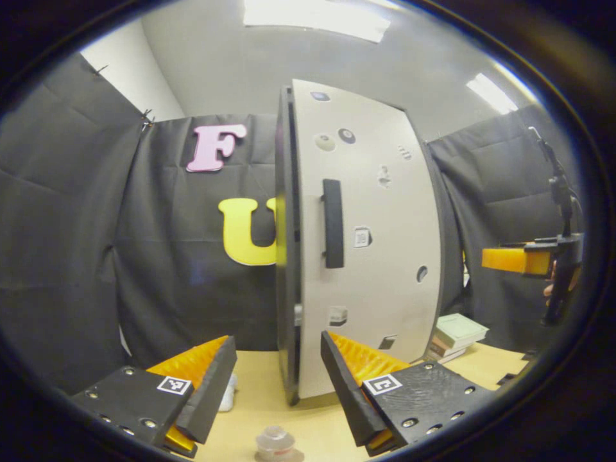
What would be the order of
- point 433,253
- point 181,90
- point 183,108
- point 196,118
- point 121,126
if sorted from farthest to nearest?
point 183,108 → point 181,90 → point 196,118 → point 121,126 → point 433,253

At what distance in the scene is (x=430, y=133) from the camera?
2.33 metres

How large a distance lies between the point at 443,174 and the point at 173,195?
68.60 inches

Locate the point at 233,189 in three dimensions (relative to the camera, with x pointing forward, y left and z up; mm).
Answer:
(879, 338, 219)

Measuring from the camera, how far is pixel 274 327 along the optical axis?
0.78m

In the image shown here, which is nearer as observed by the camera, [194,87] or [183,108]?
[194,87]

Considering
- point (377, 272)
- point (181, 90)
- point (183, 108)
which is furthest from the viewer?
point (183, 108)

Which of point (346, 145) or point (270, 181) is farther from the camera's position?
point (270, 181)

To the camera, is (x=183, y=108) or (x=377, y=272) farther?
(x=183, y=108)

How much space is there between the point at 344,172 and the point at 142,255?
904 millimetres

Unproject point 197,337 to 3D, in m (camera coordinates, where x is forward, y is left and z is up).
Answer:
(0.719, 0.483, -0.562)

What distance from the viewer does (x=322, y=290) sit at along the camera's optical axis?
33.7cm

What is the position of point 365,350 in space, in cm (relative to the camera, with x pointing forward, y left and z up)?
(11.4, -4.3, -9.1)

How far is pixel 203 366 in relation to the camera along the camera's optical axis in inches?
3.38

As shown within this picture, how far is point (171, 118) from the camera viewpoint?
1.67 meters

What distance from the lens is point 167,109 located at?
1.52 metres

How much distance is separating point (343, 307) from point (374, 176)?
298 millimetres

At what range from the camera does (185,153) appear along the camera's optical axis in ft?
2.80

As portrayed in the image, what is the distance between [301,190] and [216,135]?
2.934 feet

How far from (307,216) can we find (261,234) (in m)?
0.54

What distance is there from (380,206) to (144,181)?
1028 mm

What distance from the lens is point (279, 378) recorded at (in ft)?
1.73

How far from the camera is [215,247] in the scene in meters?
0.80
